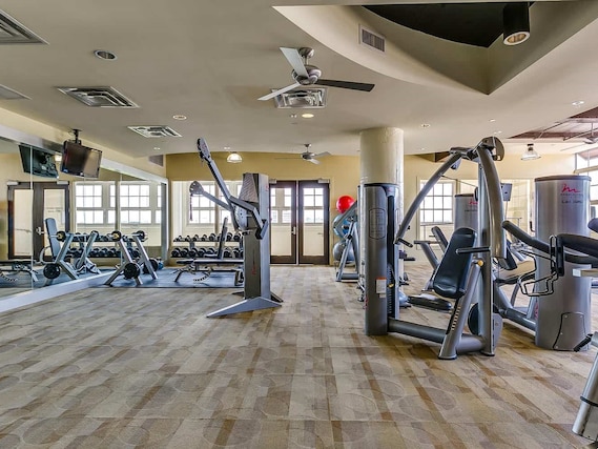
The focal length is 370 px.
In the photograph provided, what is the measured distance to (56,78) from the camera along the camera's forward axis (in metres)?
4.28

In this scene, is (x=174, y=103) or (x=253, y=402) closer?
(x=253, y=402)

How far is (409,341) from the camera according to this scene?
3.63 m

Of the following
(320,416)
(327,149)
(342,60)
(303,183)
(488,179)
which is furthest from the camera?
(303,183)

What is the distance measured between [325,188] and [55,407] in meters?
8.94

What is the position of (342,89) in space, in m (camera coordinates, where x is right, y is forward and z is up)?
(0.54, 4.61, 1.67)

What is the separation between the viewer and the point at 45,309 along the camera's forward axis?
17.0 feet

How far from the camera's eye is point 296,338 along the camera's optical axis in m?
3.75

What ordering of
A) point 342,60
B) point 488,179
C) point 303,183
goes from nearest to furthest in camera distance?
point 488,179 → point 342,60 → point 303,183

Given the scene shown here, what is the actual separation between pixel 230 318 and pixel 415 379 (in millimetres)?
2534

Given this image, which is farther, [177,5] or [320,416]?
[177,5]

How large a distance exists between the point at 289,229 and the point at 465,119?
19.9 ft

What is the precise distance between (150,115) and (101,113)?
26.7 inches

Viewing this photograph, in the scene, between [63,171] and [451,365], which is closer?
[451,365]

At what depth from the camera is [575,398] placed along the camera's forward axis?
2386 millimetres

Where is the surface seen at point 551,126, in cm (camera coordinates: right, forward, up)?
(510, 735, 198)

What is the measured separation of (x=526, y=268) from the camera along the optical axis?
4.54 metres

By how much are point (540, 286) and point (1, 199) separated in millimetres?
8336

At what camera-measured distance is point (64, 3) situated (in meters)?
2.88

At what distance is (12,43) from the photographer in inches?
136

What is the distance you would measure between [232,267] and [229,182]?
2.58 m

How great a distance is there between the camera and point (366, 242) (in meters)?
3.86

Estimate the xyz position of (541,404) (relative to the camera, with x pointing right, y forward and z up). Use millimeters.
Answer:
(1540, 2307, -1140)
